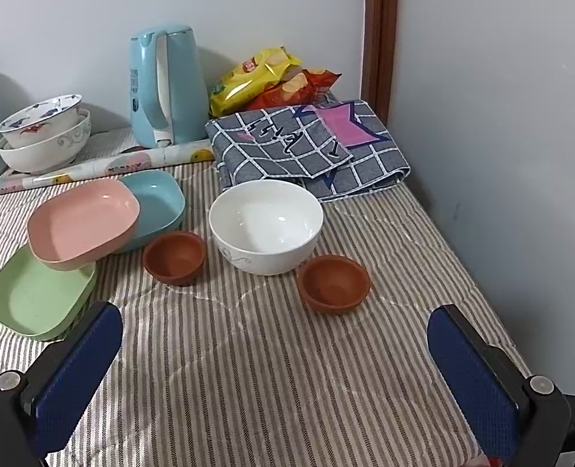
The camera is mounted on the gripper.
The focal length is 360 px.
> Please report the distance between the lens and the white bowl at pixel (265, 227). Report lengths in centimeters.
Approximately 42.5 cm.
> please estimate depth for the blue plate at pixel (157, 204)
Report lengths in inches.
18.8 in or so.
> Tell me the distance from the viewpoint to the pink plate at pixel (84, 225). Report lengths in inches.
About 15.8 in.
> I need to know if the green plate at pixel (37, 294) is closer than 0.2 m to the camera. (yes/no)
No.
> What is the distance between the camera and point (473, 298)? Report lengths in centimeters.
Depth: 37.0 cm.
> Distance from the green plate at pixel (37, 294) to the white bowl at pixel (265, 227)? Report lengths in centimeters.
29.6 cm or so.
